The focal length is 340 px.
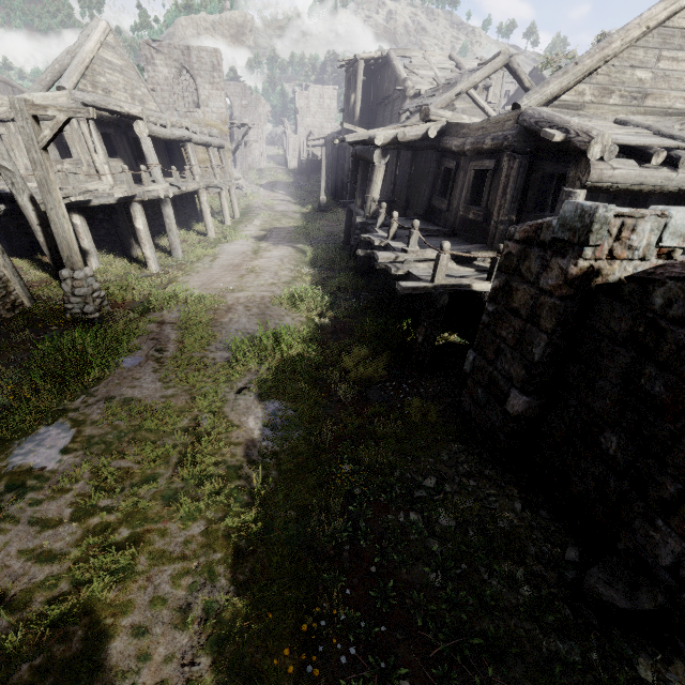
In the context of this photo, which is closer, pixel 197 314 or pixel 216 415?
pixel 216 415

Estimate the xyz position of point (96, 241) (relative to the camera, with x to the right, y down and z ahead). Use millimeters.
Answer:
(-10466, -4310, 14594)

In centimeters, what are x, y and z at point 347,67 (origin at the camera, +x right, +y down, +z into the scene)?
(39, -2237, 2791)

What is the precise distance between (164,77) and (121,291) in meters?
27.8

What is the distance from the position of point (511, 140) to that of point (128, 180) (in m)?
11.7

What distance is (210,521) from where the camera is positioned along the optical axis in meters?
3.95

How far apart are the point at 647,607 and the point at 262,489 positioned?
4021 millimetres

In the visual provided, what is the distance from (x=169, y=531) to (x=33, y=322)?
26.5 ft

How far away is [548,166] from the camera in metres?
8.13

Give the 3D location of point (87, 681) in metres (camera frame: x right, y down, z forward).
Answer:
(-2.04, 2.70, 2.73)

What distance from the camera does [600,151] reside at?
604cm

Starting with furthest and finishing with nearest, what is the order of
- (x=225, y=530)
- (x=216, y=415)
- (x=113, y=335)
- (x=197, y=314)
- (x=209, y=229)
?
(x=209, y=229) > (x=197, y=314) > (x=113, y=335) > (x=216, y=415) > (x=225, y=530)

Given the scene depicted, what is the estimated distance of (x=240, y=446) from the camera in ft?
16.3

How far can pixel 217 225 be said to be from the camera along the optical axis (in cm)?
2238

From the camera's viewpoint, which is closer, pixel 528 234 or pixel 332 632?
pixel 332 632

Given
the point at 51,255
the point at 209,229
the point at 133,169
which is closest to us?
the point at 51,255

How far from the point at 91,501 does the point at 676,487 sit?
614 cm

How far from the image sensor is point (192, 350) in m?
7.27

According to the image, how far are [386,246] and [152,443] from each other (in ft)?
24.6

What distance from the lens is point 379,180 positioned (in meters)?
12.1

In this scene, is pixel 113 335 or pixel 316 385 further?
pixel 113 335

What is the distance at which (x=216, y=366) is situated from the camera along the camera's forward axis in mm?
6816

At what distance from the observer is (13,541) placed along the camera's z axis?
12.1 ft
